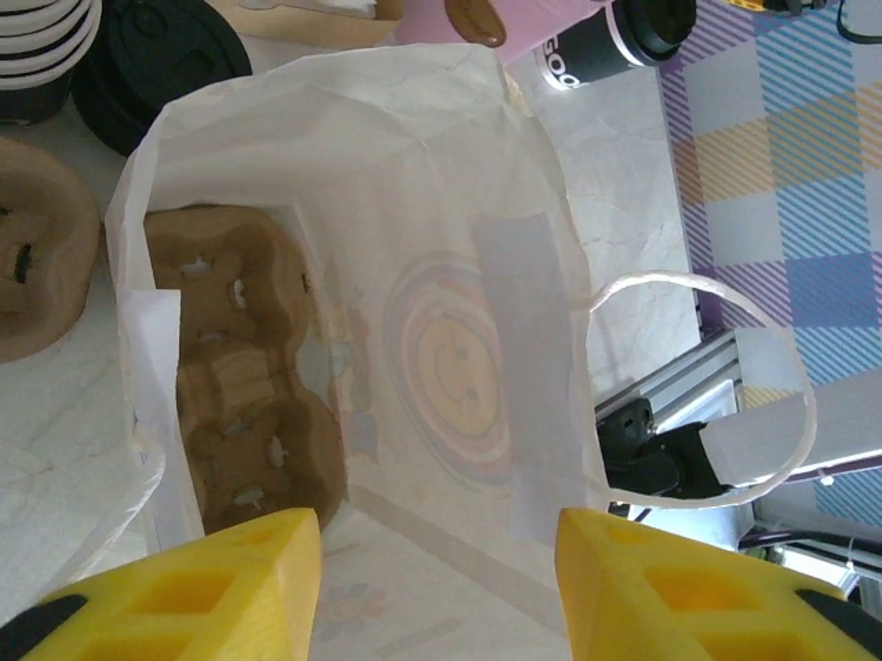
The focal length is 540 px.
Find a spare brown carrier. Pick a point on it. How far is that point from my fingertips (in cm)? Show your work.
Where the fingertips would meet: at (437, 537), depth: about 9.3 cm
Spare brown carrier: at (42, 248), depth: about 28.3 cm
Ahead = object depth - fingertip depth = 28.3 - 9.3 = 19.0 cm
Right of the fingertips: about -20.7 cm
Down from the fingertips: about -8.0 cm
Total distance = sqrt(ahead^2 + right^2 + down^2) = sqrt(19.0^2 + (-20.7)^2 + (-8.0)^2) = 29.2 cm
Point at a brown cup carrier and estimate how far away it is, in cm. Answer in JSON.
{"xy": [241, 372], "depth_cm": 32.8}
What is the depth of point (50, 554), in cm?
31.8
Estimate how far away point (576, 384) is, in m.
0.191
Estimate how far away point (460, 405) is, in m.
0.253
